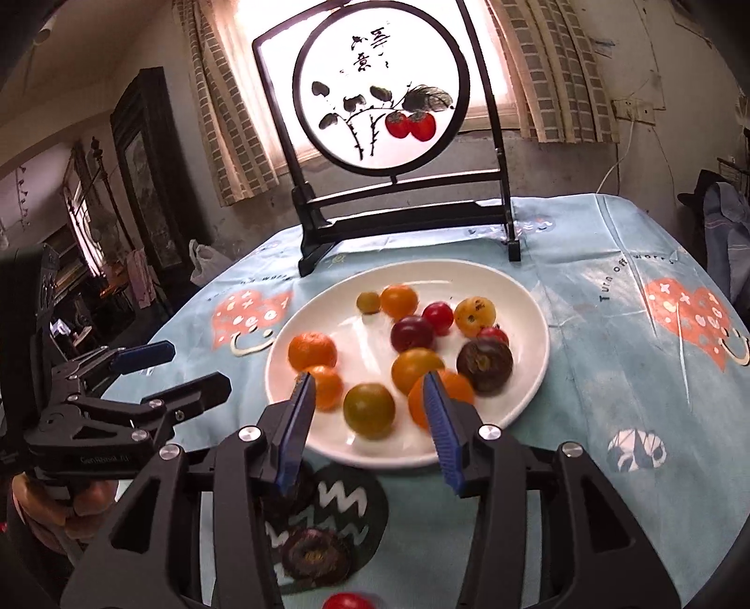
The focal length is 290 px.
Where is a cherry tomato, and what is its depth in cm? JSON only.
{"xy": [438, 314], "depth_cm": 26.3}
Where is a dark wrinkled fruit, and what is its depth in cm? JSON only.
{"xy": [485, 360], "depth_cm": 18.8}
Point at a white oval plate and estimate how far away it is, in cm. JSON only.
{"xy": [360, 337], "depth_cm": 30.4}
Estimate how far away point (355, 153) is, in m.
0.427
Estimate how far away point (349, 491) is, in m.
0.167
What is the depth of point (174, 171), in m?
1.205
